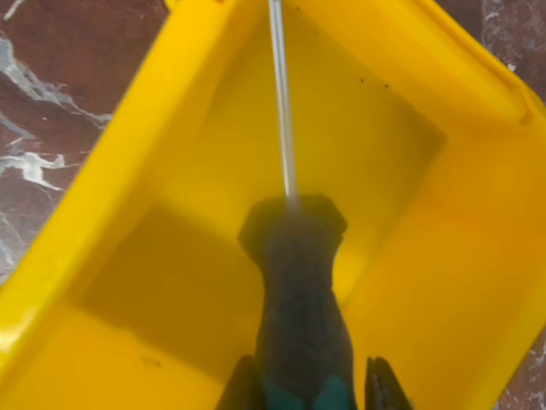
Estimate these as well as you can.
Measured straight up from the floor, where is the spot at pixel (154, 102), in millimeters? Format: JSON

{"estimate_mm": 77}

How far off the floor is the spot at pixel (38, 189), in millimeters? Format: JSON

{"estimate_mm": 0}

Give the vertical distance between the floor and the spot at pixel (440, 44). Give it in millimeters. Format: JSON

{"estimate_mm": 46}

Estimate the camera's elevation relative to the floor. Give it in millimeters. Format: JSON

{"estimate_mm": 160}

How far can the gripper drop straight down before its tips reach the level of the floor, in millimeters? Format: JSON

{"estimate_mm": 74}

